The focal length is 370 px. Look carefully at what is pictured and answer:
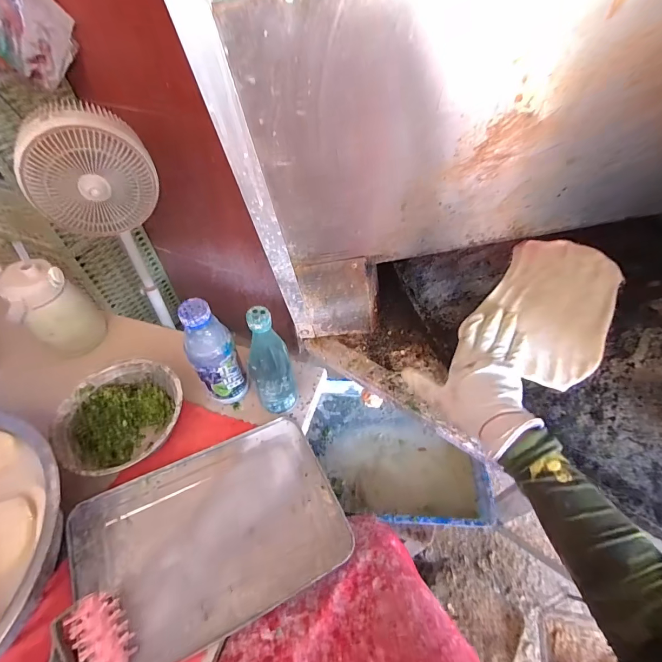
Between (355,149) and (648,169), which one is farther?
(648,169)

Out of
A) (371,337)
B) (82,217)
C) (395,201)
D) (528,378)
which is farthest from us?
(82,217)

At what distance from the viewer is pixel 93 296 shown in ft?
4.052

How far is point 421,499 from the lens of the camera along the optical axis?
801 millimetres

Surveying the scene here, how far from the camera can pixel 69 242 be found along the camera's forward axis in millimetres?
1116

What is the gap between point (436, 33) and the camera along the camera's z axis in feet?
0.863

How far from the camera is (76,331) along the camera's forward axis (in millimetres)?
697

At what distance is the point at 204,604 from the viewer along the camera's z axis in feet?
1.506

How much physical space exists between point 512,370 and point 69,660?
59.6 cm

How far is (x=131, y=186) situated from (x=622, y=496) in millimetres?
995

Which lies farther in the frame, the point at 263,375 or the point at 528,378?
the point at 263,375

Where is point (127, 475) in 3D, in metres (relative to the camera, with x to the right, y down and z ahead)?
(-0.313, 0.221, 0.566)

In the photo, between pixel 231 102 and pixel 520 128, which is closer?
pixel 231 102

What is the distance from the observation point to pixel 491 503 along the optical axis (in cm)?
73.3

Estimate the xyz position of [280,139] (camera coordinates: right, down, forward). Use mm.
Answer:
(-42, -163, 315)

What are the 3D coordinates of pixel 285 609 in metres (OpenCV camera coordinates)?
(-0.060, 0.365, 0.483)

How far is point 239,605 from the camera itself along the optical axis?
0.454 m

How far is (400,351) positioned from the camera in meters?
0.582

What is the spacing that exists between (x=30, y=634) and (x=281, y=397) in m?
0.411

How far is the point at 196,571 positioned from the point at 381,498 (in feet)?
1.409

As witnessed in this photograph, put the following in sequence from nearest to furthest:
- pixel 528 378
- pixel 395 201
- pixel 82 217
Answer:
1. pixel 395 201
2. pixel 528 378
3. pixel 82 217

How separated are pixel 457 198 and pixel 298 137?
0.175 meters

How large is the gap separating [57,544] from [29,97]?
988 millimetres
